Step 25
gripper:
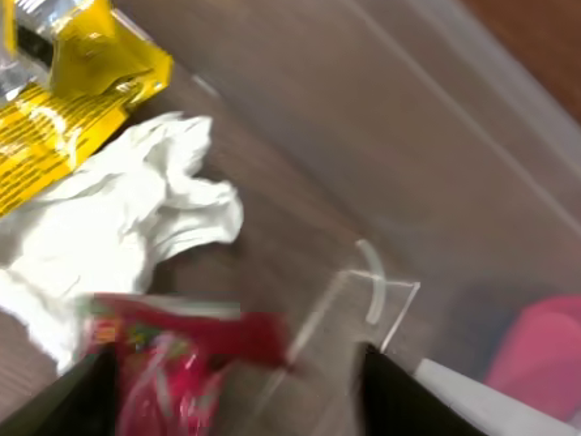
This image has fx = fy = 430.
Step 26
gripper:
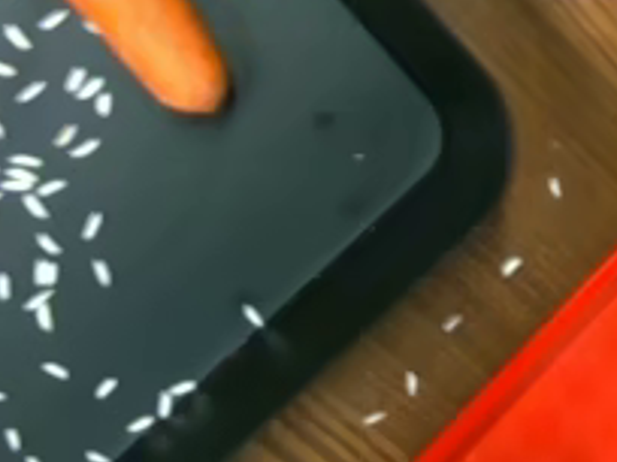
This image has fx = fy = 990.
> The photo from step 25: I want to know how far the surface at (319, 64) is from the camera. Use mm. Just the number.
197
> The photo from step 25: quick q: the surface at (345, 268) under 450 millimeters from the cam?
yes
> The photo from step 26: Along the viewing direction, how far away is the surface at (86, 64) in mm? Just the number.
257
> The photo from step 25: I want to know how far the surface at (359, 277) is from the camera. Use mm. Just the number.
198
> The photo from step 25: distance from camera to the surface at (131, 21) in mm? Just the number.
165
